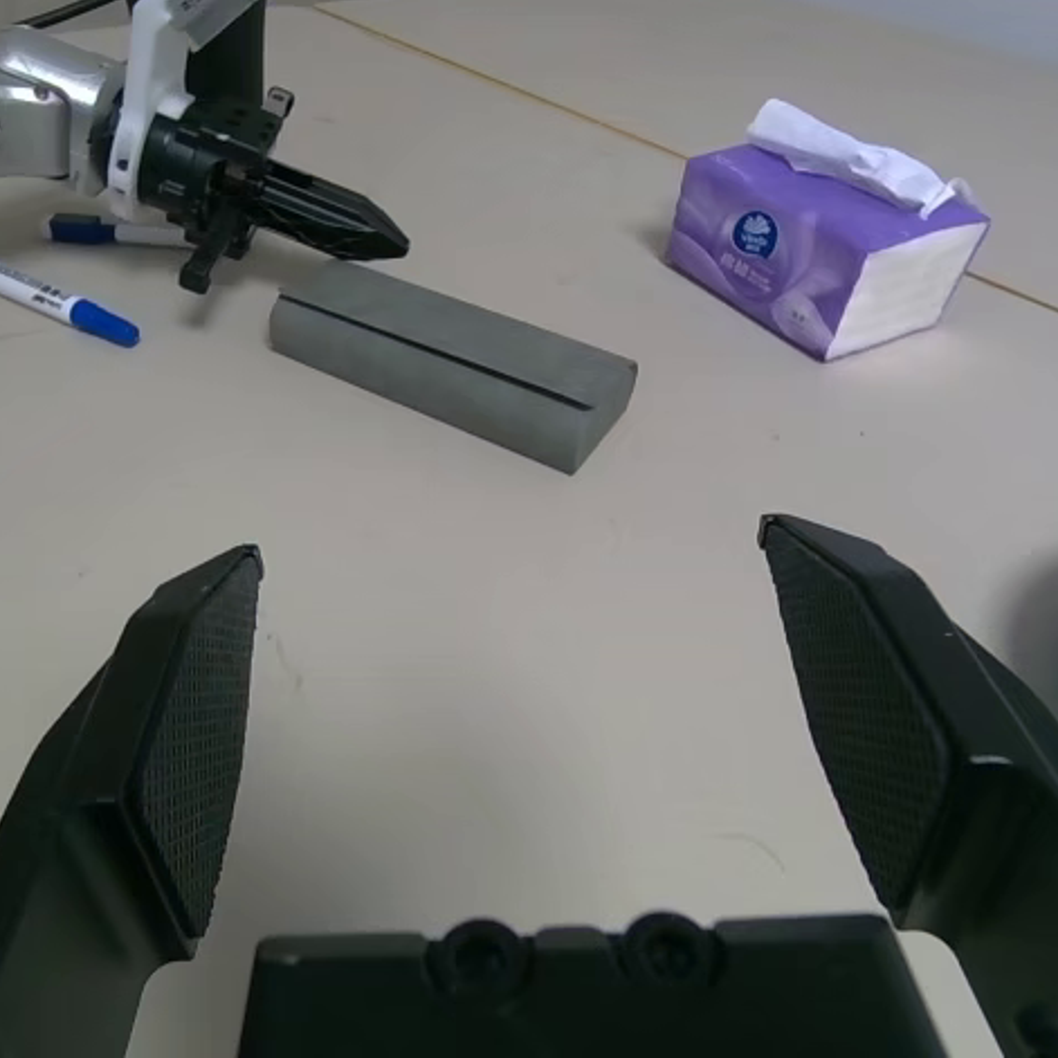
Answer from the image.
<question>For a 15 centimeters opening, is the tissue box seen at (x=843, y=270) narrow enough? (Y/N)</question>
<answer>Y</answer>
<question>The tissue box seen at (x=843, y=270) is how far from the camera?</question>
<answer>407 millimeters</answer>
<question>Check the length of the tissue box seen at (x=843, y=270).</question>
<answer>146 millimeters</answer>
